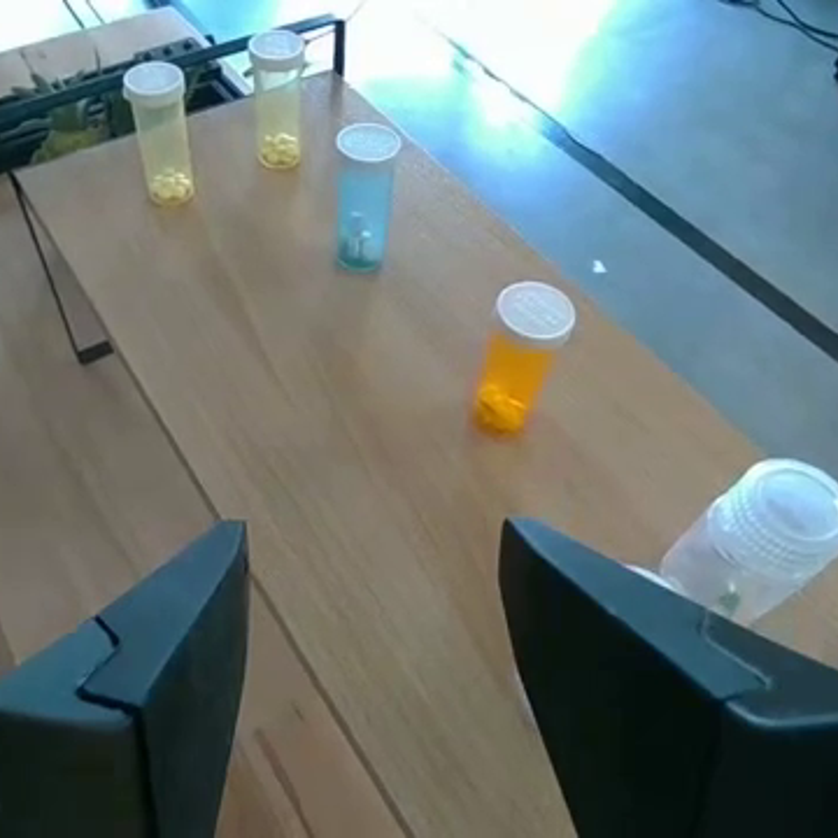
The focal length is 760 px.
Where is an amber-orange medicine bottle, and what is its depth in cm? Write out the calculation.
Position in the image: (536, 310)
Edges: (488, 351), (551, 365)
Apparent span = sqrt((551 - 488)^2 + (365 - 351)^2) = 65 px
Actual span ≈ 2.2 cm
Depth = focal length * actual span / apparent span = 760 * 2.2 / 65 = 25.7 cm
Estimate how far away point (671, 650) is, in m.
0.067
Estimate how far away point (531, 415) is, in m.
0.303
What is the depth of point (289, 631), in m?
0.251
